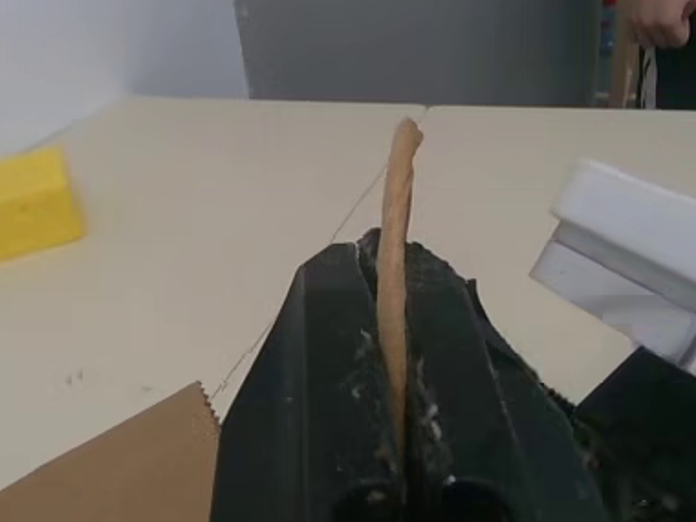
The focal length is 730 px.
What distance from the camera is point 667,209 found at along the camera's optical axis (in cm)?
11.2

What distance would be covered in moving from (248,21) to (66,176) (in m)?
0.592

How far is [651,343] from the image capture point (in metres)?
0.116

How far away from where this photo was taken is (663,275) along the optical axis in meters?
0.111

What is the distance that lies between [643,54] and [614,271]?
0.958m

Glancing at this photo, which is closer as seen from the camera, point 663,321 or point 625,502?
point 663,321

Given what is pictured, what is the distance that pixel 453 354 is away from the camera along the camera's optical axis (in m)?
0.067

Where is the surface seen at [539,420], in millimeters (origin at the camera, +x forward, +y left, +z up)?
(65, -17, -14)

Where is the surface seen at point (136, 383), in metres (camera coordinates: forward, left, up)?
(0.410, 0.121, -0.070)

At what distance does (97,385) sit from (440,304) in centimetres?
37.7

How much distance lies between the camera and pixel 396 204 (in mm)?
87

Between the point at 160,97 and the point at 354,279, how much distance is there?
2.686ft

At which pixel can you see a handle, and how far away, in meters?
(400, 264), 0.077 meters

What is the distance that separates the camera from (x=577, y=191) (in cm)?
12.3

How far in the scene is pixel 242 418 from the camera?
6.5cm

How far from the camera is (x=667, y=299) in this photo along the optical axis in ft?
0.367
